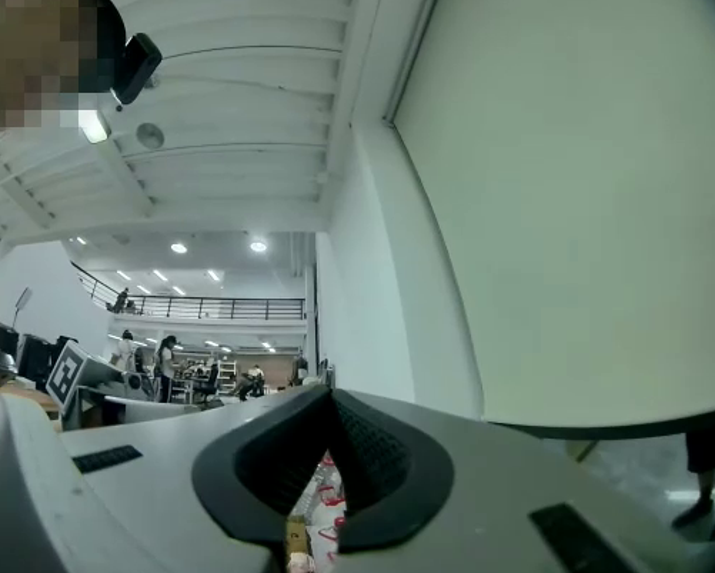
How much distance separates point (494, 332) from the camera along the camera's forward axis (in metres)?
0.532

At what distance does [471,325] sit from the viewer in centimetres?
61.5

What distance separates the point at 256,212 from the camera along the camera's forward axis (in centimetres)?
178.7

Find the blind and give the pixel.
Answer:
(610,176)

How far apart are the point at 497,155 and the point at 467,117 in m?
0.197

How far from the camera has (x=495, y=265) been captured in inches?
20.80

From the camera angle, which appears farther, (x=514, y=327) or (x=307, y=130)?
(x=307, y=130)

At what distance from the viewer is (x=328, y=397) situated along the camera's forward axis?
0.103m

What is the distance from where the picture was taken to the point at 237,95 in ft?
3.138

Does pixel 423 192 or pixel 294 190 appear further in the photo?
pixel 294 190

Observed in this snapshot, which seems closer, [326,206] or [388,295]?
[388,295]

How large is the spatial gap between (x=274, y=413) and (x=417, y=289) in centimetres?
62.5

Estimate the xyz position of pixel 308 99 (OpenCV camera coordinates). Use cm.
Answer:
(-28.5, -120.7, 110.0)

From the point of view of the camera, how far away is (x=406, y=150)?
959 millimetres

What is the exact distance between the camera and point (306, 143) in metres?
1.402

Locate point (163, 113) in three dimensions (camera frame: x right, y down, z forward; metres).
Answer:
(-1.288, -1.186, 0.871)

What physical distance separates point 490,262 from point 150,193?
8.575 ft

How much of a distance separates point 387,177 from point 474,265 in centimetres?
50.8
